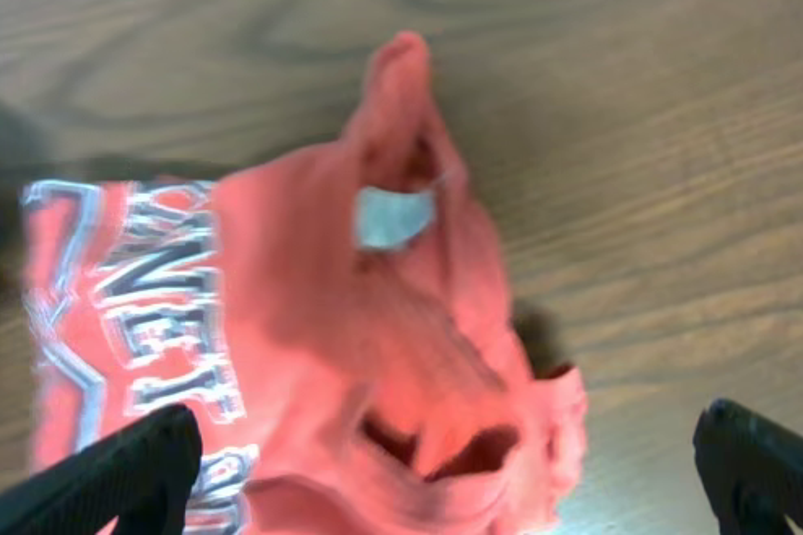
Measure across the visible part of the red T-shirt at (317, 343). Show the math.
Real size ~ 20.1 cm
Edges: (37, 458), (502, 268)
Size in pixels = sqrt((502 - 37)**2 + (458 - 268)**2) = 502 px
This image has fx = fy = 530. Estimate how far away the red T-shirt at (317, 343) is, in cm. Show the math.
Depth = focal length * real size / size in pixels = 530 * 20.1 / 502 = 21.2 cm
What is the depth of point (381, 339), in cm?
19.0
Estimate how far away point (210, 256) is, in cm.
20.5
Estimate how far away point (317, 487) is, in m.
0.18
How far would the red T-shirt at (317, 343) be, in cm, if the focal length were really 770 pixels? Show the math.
Depth = focal length * real size / size in pixels = 770 * 20.1 / 502 = 30.8 cm
